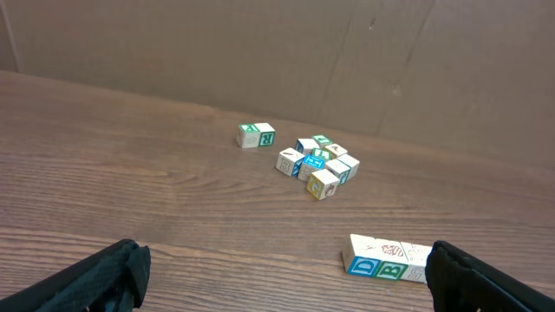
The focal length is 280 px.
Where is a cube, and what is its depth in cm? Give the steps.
Pixel: (290, 159)
Endpoints: (284, 174), (294, 149)
Apparent span = √((294 − 284)² + (174 − 149)²) = 27 px
Physical span ≈ 4.1 cm
Distance from the camera = focal length × physical span / apparent span = 280 × 4.1 / 27 = 42.5 cm
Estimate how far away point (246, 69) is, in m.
0.584
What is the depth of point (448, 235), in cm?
39.6
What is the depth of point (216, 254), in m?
0.288
